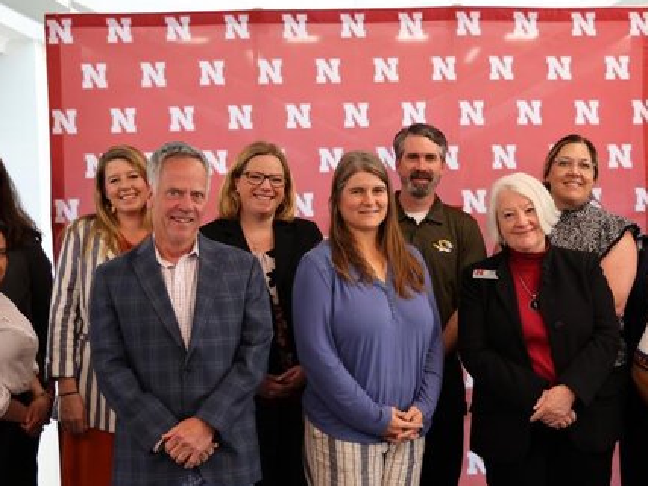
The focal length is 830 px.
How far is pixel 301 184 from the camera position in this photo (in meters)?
4.16

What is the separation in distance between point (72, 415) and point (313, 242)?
107 cm

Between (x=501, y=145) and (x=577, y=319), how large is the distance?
1483 millimetres

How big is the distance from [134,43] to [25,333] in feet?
5.54

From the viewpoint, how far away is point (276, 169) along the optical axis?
3174 millimetres

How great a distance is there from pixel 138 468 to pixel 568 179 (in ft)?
6.05

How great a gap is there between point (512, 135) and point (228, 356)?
2.08m

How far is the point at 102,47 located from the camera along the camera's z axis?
417 centimetres

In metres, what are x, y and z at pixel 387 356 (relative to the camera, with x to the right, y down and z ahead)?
(0.21, 0.36, 2.66)

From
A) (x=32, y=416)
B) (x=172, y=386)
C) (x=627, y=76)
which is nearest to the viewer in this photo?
(x=172, y=386)

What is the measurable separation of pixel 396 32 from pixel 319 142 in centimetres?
66

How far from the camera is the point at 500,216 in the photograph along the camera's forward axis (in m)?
2.87

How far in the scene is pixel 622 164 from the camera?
13.0ft

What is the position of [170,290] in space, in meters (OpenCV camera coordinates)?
(-0.47, 0.15, 2.63)

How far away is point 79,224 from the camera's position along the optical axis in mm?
3223

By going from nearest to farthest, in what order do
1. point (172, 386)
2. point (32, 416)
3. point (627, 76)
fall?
point (172, 386) → point (32, 416) → point (627, 76)

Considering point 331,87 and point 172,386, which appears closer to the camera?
point 172,386

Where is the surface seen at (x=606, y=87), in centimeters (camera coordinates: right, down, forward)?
(139, -77, 398)

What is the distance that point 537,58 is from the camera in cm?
401

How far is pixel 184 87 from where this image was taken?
13.7 ft

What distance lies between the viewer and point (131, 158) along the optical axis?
320cm

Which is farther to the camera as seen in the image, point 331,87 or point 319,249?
point 331,87

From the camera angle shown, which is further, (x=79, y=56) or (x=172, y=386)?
(x=79, y=56)
